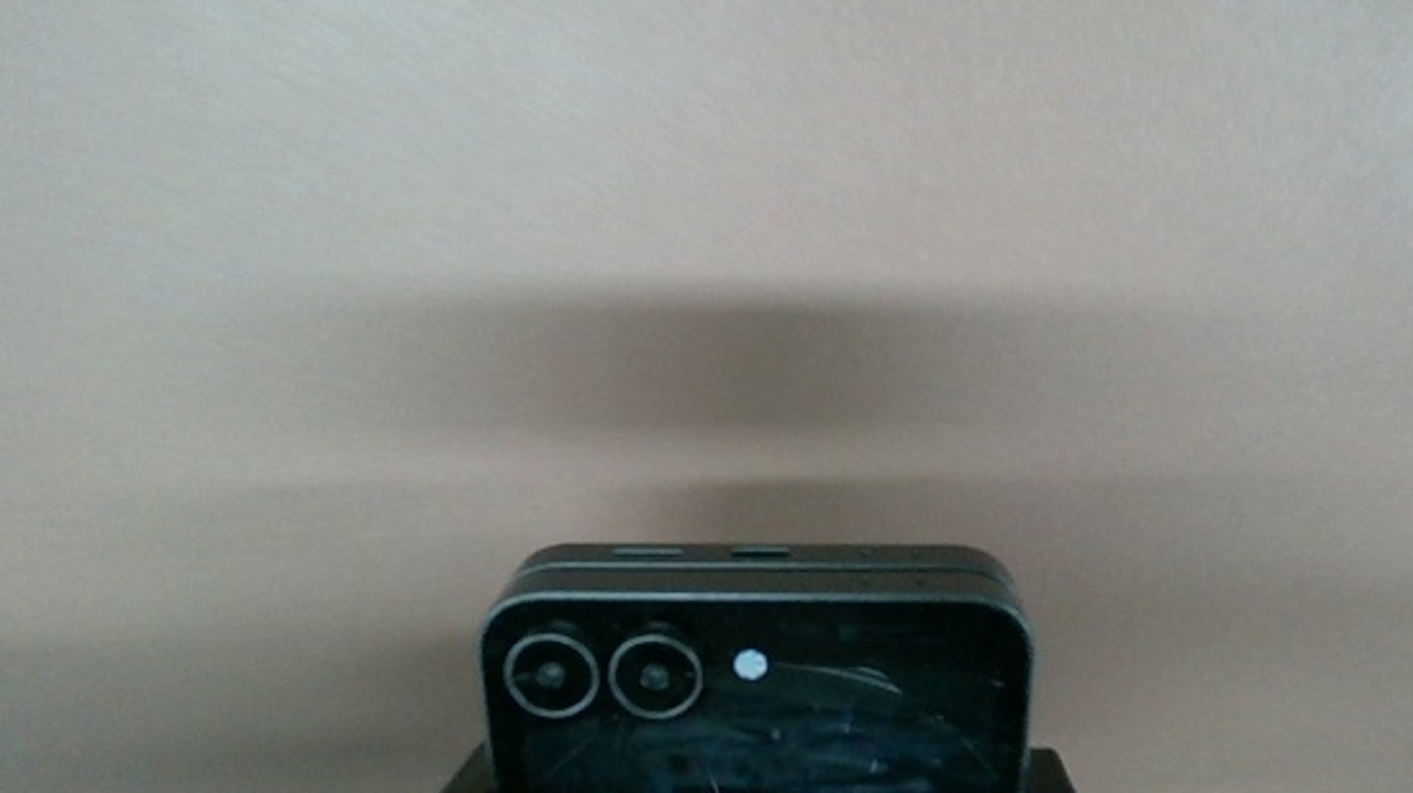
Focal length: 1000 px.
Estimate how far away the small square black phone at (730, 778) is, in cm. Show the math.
True span: about 6.8 cm
Edge pixels: (496, 778), (1021, 778)
Apparent span = 1021 - 496 = 525 px
Depth = focal length * true span / apparent span = 1000 * 6.8 / 525 = 13.0 cm
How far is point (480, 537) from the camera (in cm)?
21.7
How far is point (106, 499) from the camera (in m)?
0.200
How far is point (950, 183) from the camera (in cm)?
21.9
